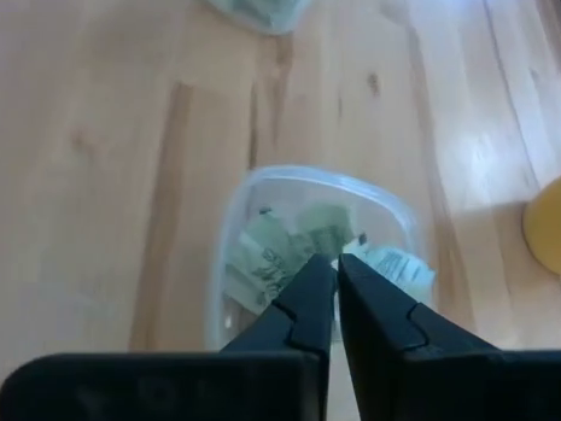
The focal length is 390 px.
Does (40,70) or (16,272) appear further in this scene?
(40,70)

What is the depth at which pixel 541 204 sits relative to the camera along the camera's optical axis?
0.258m

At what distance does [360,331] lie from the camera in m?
0.083

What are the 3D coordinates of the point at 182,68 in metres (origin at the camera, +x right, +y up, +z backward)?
(-0.052, 0.076, -0.214)

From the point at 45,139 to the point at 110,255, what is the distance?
2.32 inches

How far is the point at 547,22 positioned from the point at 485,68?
15.7 centimetres

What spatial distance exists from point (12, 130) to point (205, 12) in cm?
12.4

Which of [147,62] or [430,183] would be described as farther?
[430,183]

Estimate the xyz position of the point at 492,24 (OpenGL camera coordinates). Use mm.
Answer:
(200, 175, -354)

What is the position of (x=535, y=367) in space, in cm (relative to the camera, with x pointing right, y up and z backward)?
(2.3, -1.4, -3.4)

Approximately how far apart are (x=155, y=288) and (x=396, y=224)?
10.5 cm

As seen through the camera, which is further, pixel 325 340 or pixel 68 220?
pixel 68 220

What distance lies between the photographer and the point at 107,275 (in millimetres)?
166

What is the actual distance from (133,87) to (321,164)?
10.6 cm

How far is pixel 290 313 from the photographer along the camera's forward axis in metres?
0.071

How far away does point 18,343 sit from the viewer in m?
0.148

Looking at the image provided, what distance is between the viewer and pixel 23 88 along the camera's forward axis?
181 millimetres

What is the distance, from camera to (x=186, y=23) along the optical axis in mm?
226

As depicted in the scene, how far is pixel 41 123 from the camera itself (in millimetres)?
178

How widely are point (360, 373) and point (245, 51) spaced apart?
202 mm

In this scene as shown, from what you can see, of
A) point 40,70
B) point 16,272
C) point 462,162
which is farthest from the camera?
point 462,162

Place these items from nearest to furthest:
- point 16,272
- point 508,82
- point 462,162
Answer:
point 16,272 → point 462,162 → point 508,82

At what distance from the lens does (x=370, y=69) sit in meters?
0.269
